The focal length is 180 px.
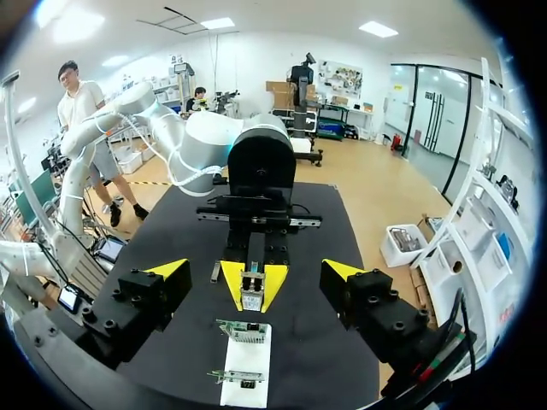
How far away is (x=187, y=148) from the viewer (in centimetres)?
29.8

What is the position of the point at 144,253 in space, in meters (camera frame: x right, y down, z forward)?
(-0.334, 0.155, 0.419)

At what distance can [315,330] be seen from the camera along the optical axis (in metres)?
0.28

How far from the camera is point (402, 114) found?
2.64 m

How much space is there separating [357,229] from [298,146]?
1227mm

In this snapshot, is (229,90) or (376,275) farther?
(229,90)

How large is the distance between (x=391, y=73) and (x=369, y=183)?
3.02 metres

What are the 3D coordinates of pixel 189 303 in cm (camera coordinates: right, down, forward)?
(-15.8, 22.7, 32.1)

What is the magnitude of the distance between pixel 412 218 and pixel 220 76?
3817 millimetres

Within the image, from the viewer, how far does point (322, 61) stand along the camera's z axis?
261.8 centimetres

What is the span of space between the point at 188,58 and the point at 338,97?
315.7cm

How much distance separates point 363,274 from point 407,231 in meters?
1.65

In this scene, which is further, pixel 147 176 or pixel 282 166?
pixel 147 176

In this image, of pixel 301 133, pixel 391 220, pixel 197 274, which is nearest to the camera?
pixel 197 274

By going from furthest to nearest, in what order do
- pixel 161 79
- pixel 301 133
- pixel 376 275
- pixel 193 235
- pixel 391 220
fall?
pixel 161 79 → pixel 301 133 → pixel 391 220 → pixel 193 235 → pixel 376 275

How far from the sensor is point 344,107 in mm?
3053

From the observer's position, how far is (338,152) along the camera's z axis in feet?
8.99

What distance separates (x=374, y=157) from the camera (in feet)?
8.81

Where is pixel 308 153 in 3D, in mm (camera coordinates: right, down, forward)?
(575, -573, 2158)

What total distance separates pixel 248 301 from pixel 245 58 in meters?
3.68

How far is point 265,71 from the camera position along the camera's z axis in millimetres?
2756

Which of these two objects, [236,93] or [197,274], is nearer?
[197,274]

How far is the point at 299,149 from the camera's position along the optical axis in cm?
216.0
